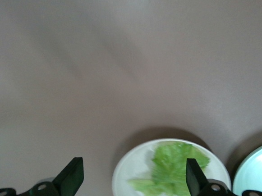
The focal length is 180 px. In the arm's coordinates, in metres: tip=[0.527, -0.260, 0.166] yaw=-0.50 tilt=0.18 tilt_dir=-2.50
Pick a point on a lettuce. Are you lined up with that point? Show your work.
Lettuce: at (173, 174)
Spot straight below the gripper: (146, 112)
Gap right in the image: about 0.051 m
Gap up in the image: about -0.123 m
Image right, in the arm's axes = (cos(yaw), sin(yaw)) = (cos(-0.50), sin(-0.50)) = (0.878, -0.479)
Image up, in the arm's axes = (-sin(yaw), cos(yaw)) = (0.479, 0.878)
Move = gap right * image right + gap up * image up = 0.051 * (0.878, -0.479) + (-0.123) * (0.479, 0.878) = (-0.014, -0.132) m
New position = tip + move = (0.527, -0.260) + (-0.014, -0.132) = (0.513, -0.392) m
Length of the move = sqrt((-0.014)^2 + (-0.132)^2) = 0.133 m
Lined up (within 0.02 m)? 0.133 >= 0.02, so no
